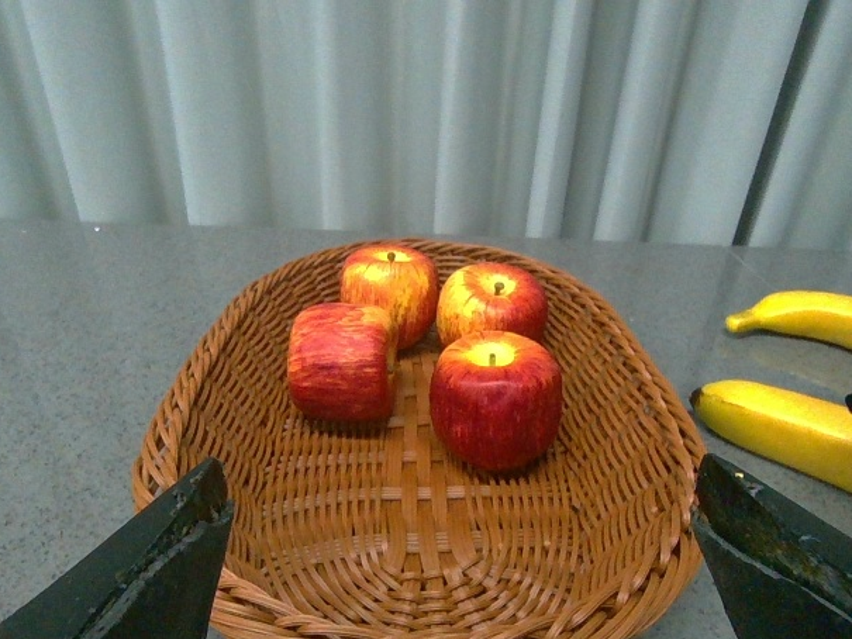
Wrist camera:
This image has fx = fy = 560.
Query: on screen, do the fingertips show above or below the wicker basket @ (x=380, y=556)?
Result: above
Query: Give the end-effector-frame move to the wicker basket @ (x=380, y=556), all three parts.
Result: 0.018 meters left / 0.138 meters down / 0.093 meters forward
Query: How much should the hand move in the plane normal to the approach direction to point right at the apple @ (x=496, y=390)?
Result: 0.035 meters right / 0.079 meters down
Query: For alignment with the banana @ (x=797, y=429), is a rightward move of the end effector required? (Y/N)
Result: Y
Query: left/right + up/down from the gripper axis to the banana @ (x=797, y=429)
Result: 0.213 meters right / 0.127 meters down
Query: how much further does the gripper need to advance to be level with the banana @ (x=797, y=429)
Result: approximately 0.167 meters
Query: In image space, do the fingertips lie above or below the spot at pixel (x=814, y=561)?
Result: above
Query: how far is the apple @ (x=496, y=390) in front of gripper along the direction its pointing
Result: approximately 0.137 meters
